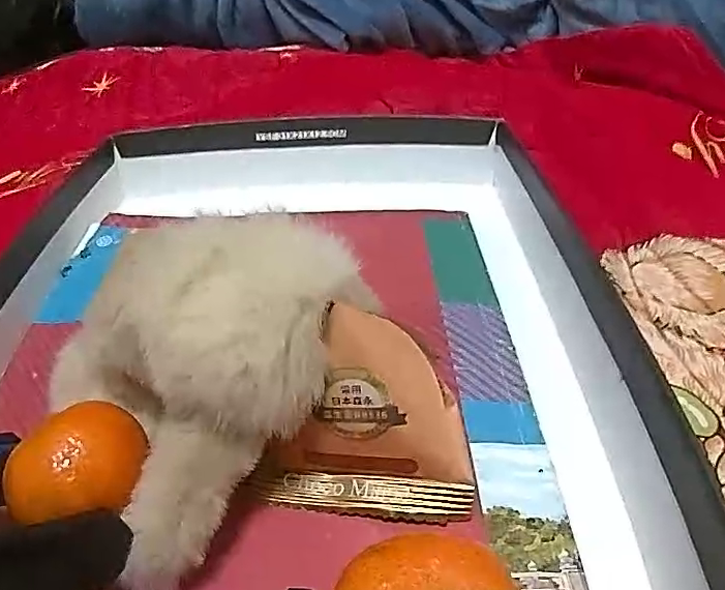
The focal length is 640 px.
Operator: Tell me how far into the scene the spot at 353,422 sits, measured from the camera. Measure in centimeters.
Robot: ~15 cm.
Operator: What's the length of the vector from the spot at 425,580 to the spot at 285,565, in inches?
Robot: ~2 in.
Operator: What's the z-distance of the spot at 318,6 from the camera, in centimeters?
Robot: ~58 cm.
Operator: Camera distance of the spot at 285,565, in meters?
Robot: ~0.14 m.
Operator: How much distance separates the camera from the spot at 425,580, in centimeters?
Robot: ~10 cm.
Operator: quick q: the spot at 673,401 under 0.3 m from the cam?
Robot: Yes.
